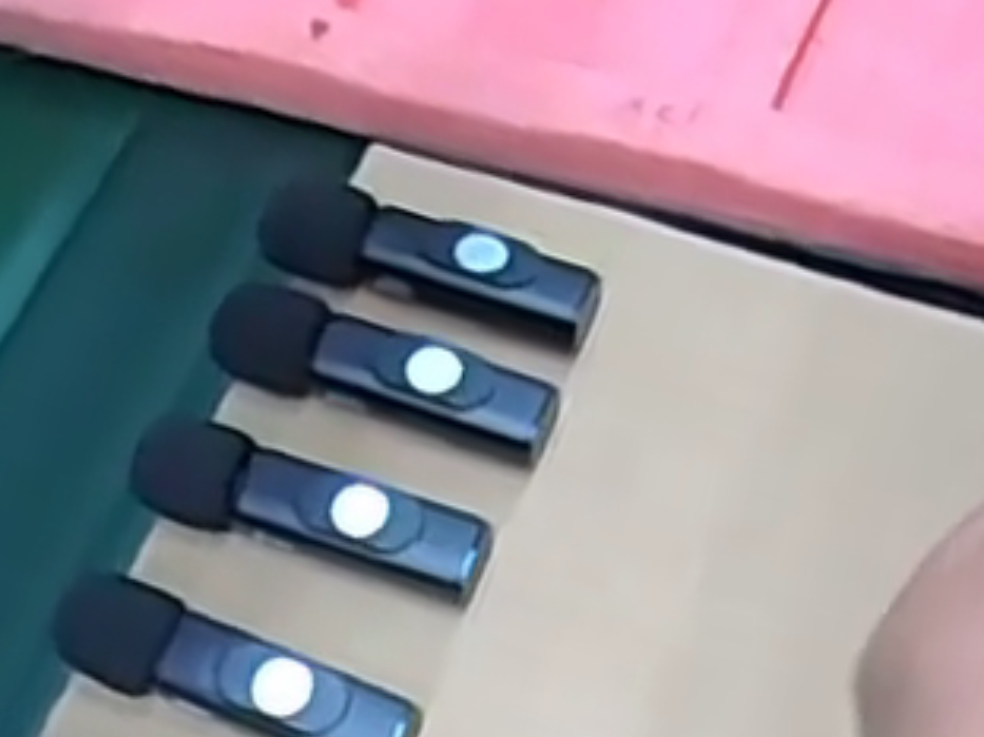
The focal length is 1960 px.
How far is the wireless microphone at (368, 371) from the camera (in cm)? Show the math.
Edges: (212, 317), (551, 429)
Actual size parallel to the image plane ≈ 6.6 cm
Apparent size = √((551 - 212)² + (429 - 317)²) = 357 px
Depth = focal length · actual size / apparent size = 1960 · 6.6 / 357 = 36.2 cm
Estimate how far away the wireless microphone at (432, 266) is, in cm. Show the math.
Edges: (264, 214), (596, 306)
Actual size parallel to the image plane ≈ 6.6 cm
Apparent size = √((596 - 264)² + (306 - 214)²) = 345 px
Depth = focal length · actual size / apparent size = 1960 · 6.6 / 345 = 37.5 cm
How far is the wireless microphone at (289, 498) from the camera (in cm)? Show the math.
Edges: (135, 455), (481, 570)
Actual size parallel to the image plane ≈ 6.6 cm
Apparent size = √((481 - 135)² + (570 - 455)²) = 365 px
Depth = focal length · actual size / apparent size = 1960 · 6.6 / 365 = 35.4 cm
